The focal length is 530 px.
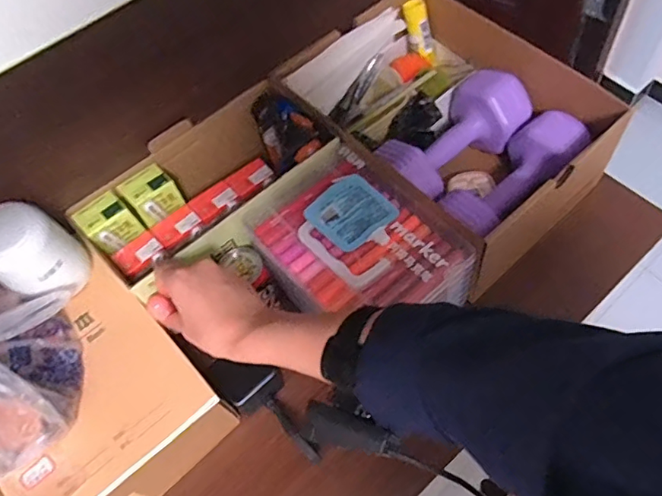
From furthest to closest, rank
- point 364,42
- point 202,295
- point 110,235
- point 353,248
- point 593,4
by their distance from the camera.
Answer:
point 593,4 > point 364,42 > point 110,235 > point 353,248 > point 202,295

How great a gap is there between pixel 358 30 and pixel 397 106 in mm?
107

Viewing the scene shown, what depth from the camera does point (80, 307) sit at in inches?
22.86

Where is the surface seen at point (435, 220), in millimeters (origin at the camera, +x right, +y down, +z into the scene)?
(110, -28, 542)

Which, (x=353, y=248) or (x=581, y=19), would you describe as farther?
(x=581, y=19)

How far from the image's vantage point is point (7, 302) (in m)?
0.540

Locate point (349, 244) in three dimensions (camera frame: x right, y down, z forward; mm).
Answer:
(20, -2, 528)

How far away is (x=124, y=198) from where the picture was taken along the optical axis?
605 millimetres

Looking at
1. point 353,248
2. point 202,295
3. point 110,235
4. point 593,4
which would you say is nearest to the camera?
point 202,295

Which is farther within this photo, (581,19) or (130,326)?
(581,19)

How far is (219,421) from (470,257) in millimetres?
319

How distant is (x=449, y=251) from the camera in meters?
0.525

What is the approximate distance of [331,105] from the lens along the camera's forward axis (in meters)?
0.721

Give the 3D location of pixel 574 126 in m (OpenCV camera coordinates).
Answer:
(0.292, -0.145, 0.612)

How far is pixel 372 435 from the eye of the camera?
1.222 feet

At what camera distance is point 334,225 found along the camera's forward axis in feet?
1.767

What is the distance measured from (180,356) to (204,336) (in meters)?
0.067

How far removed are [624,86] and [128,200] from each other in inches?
81.94

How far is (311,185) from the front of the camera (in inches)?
23.12

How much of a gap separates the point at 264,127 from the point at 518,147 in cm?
32.6

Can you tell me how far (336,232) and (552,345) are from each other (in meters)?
0.293

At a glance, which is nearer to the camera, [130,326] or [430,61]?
[130,326]

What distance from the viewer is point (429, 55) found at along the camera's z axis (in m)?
0.771
